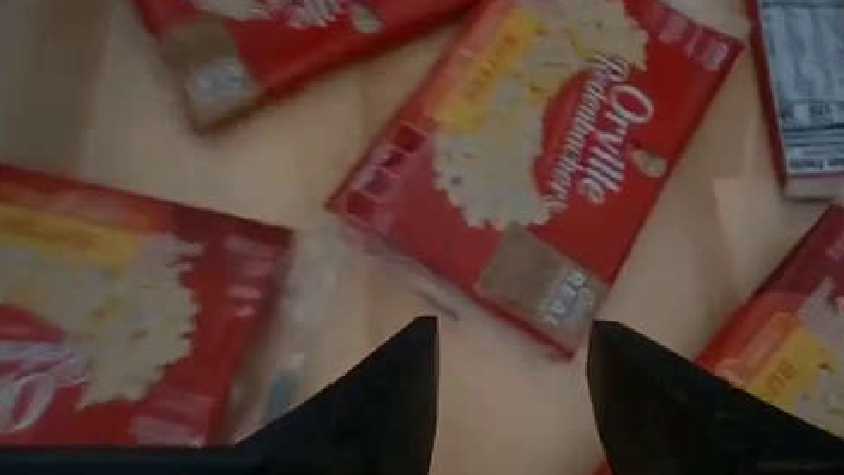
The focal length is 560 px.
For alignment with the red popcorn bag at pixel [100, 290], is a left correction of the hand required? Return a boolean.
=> true
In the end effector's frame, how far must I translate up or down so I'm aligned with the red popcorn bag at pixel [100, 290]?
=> down: 2.1 cm
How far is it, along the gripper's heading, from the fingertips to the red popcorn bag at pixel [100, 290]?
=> about 7.3 cm
